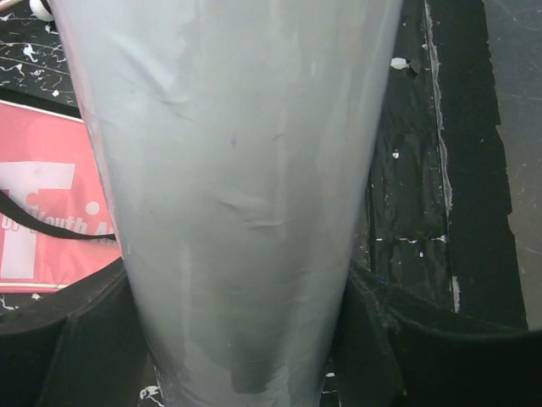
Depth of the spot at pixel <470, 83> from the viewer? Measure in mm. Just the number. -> 352
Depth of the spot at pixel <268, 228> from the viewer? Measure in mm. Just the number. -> 73
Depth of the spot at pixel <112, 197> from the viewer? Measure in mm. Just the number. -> 79
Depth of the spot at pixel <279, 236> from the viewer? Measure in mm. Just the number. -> 75
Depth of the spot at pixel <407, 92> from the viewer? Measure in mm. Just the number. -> 352
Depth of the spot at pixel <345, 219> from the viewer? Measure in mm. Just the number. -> 83
